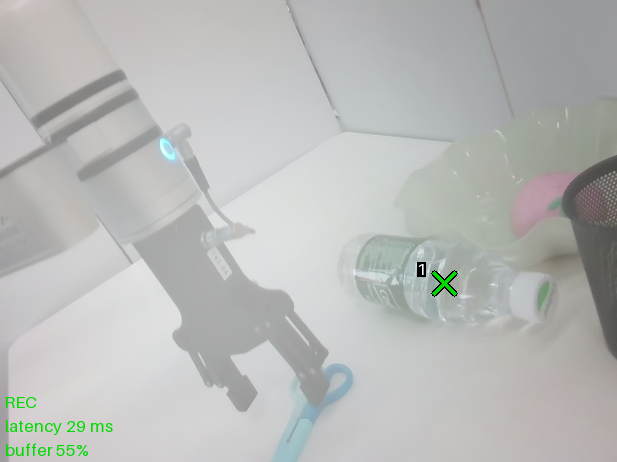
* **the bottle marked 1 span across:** 6 cm.
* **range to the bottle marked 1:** 42 cm.
